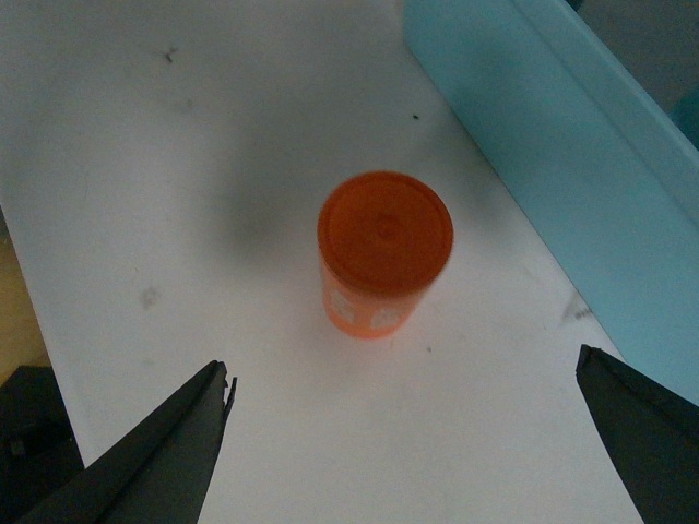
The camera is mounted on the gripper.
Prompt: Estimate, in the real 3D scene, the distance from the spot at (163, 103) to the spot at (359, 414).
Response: approximately 20.5 cm

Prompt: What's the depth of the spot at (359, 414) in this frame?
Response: approximately 20.0 cm

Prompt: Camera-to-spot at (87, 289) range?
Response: approximately 21.3 cm

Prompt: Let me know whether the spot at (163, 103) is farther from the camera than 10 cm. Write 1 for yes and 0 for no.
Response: 1

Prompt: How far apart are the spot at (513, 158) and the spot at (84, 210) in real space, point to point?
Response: approximately 22.4 cm

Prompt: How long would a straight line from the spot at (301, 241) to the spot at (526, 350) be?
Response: approximately 12.5 cm

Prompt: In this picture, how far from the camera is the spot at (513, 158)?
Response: approximately 21.9 cm

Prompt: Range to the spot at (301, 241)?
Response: approximately 22.6 cm

